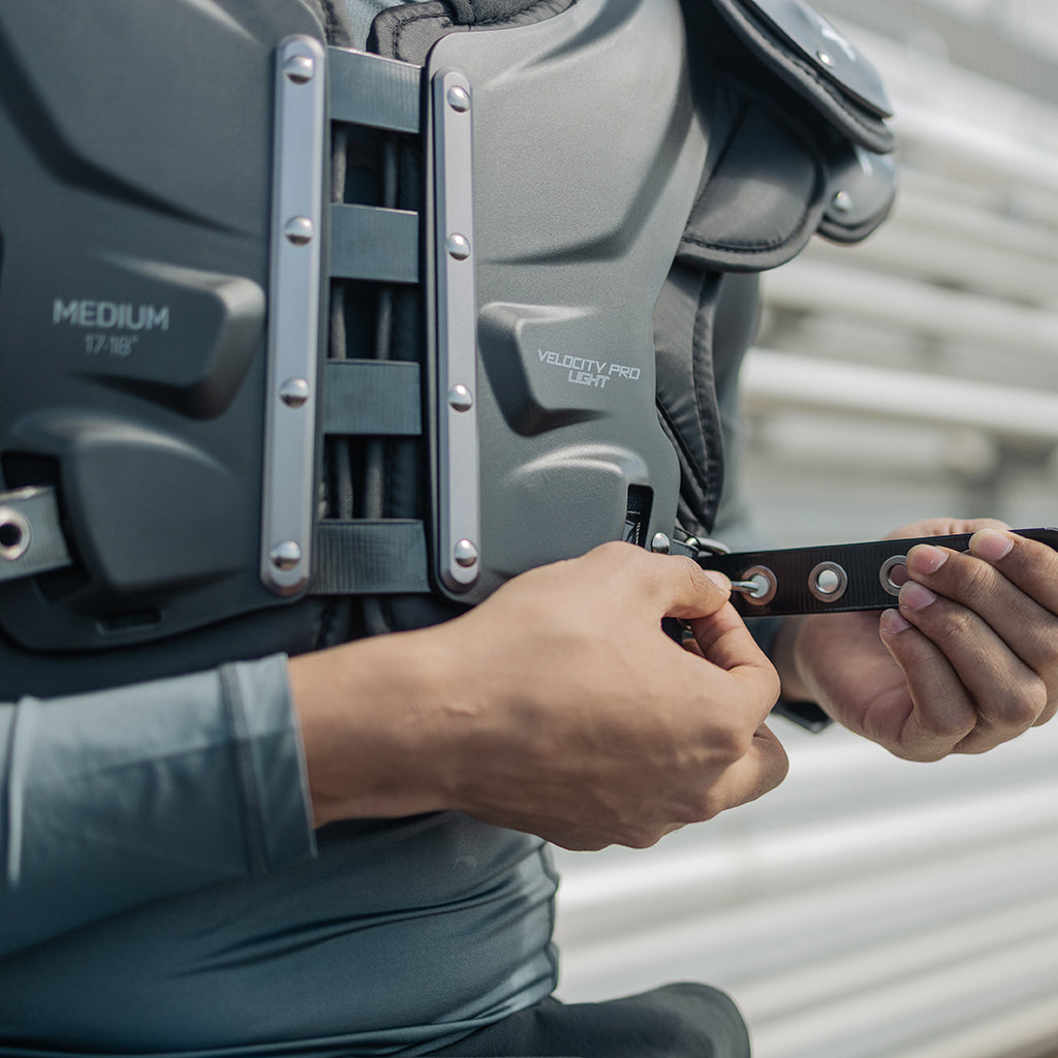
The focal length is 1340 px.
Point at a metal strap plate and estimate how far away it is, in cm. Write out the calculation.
Location: (294, 315)
Opposite edges: (285, 595), (303, 36)
Apparent span = sqrt((303 - 285)^2 + (595 - 36)^2) = 559 px
True span ≈ 21.5 cm
Distance = focal length * true span / apparent span = 1340 * 21.5 / 559 = 51.5 cm
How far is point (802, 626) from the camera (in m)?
0.739
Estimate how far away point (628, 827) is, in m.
0.517
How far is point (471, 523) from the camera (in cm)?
53.9
